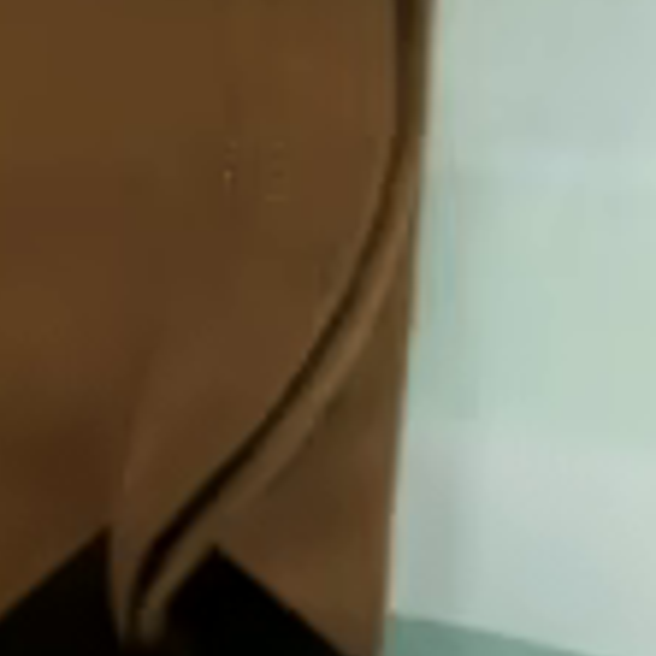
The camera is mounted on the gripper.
Let me know whether the spot at column 475, row 528 is farther from the camera than 11 cm. Reply YES or NO.
YES
Can you see whether the spot at column 440, row 103 or the spot at column 446, row 511 is farther from the camera? Tell me briefly.
The spot at column 446, row 511 is the more distant one.
distance camera the spot at column 481, row 8
Tell me briefly.
That's 19.8 cm.
How far from the camera would you say the spot at column 605, row 132 is? Tell me briefly.
That's 20.1 cm.
